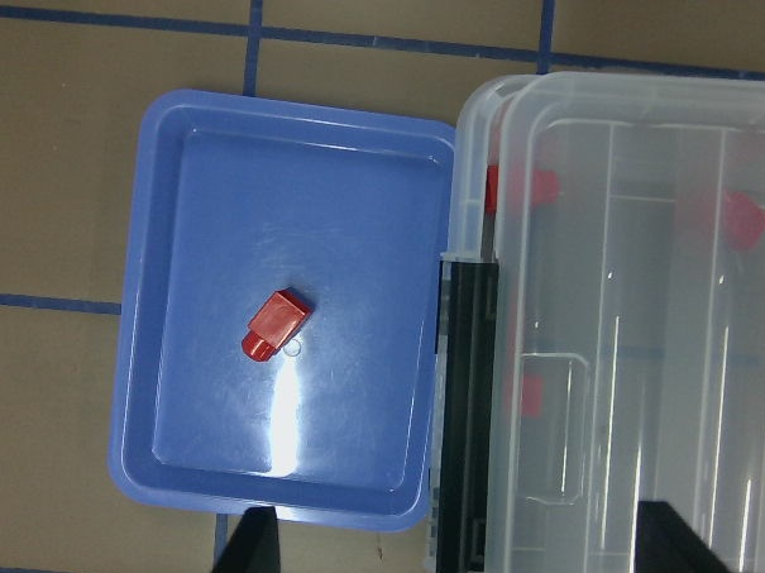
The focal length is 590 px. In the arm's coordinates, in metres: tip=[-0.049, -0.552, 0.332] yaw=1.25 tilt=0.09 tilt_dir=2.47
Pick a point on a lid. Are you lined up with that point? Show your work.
Lid: pixel (266, 196)
Spot straight below the gripper: (414, 364)
Error right in the image ≈ -0.117 m
Error up in the image ≈ 0.140 m
Image right, in the arm's axes = (cos(yaw), sin(yaw)) = (cos(1.25), sin(1.25)) = (0.315, 0.949)
Image up, in the arm's axes = (-sin(yaw), cos(yaw)) = (-0.949, 0.315)
Move = error right × image right + error up × image up = -0.117 × (0.315, 0.949) + 0.140 × (-0.949, 0.315) = (-0.170, -0.067) m
Goal = tip + move = (-0.049, -0.552) + (-0.170, -0.067) = (-0.219, -0.619) m
Distance to move = √((-0.170)² + (-0.067)²) = 0.183 m
Lined up (within 0.02 m)? 0.183 ≥ 0.02, so no
